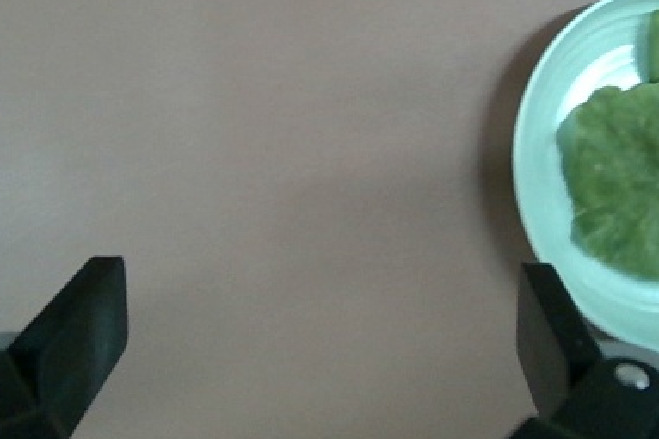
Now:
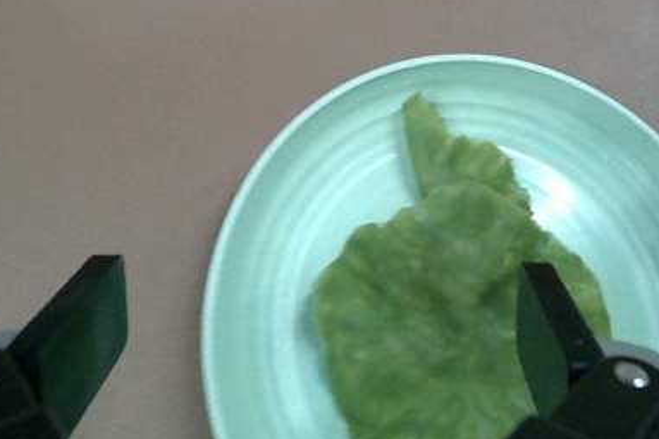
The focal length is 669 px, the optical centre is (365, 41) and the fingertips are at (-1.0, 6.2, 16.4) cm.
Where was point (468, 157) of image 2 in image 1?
out of view
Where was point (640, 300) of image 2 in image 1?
out of view
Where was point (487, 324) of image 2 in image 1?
out of view
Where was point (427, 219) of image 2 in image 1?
out of view
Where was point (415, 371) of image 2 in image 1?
[626, 183]
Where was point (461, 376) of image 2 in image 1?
[650, 193]
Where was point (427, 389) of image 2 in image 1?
[627, 195]
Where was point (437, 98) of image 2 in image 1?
out of view
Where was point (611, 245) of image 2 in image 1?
out of view
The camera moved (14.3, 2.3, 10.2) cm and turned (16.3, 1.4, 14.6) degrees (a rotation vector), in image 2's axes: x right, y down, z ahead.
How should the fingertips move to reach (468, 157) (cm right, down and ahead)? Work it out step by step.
Same point in image 1: out of view, so can't triangulate
Depth: about 26.2 cm
Right of the camera = (x - centre x) * depth / focal length = (468 - 365) * 26.2 / 669 = 4.0 cm
Down from the camera = (y - centre y) * depth / focal length = (157 - 41) * 26.2 / 669 = 4.5 cm
From the fingertips = (right, down, depth) - fingertips = (4.0, 4.5, 26.2) - (-1.0, 6.2, 16.4) = (5.0, -1.7, 9.8) cm
If I closed now, would that point be between the fingertips? no
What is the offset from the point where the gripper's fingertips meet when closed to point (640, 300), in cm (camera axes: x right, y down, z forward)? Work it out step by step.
Same point in image 1: out of view, so can't triangulate
Depth: about 25.5 cm
Right of the camera = (x - centre x) * depth / focal length = (640 - 365) * 25.5 / 669 = 10.5 cm
Down from the camera = (y - centre y) * depth / focal length = (300 - 41) * 25.5 / 669 = 9.9 cm
From the fingertips = (right, down, depth) - fingertips = (10.5, 9.9, 25.5) - (-1.0, 6.2, 16.4) = (11.5, 3.7, 9.1) cm
If I closed now, would that point be between the fingertips? no
